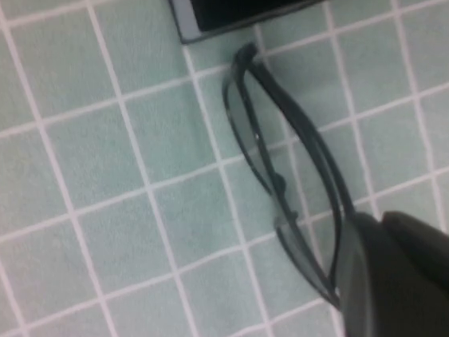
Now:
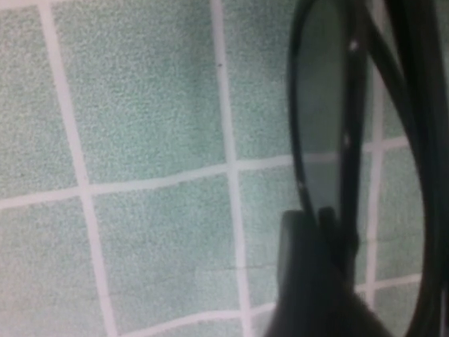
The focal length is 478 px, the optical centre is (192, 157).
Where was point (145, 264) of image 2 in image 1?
[185, 224]
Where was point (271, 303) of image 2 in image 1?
[256, 238]
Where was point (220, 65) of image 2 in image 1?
[204, 114]
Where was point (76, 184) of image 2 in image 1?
[145, 185]
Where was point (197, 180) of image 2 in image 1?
[204, 173]
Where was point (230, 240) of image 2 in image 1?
[227, 204]
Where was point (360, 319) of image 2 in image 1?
on the gripper
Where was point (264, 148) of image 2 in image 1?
[233, 151]
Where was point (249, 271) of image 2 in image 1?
[240, 219]
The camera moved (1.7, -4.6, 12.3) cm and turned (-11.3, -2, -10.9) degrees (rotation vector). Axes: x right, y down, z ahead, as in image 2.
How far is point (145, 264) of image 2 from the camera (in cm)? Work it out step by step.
In image 1: (185, 224)
Lens distortion: small
Corrected for the turn = (185, 224) rotated by (11.3, 2, 10.9) degrees = (198, 129)
Shift in y = 129 − 264 = -135 px
Pixels from centre = 129 − 157 = -28 px
Depth = (focal length × move down − pixels from centre × move ahead) ÷ shift = (478 × (-4.6) − (-28) × 12.3) ÷ (-135) = (-2198.8 − (-344.4)) ÷ (-135) = -1854.4 ÷ (-135) = 13.7 cm
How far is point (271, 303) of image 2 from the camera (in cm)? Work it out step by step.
In image 1: (256, 238)
Lens distortion: small
Corrected for the turn = (256, 238) rotated by (11.3, 2, 10.9) degrees = (264, 156)
Shift in y = 156 − 303 = -147 px
Pixels from centre = 156 − 157 = -1 px
Depth = (focal length × move down − pixels from centre × move ahead) ÷ shift = (478 × (-4.6) − (-1) × 12.3) ÷ (-147) = (-2198.8 − (-12.3)) ÷ (-147) = -2186.5 ÷ (-147) = 14.9 cm
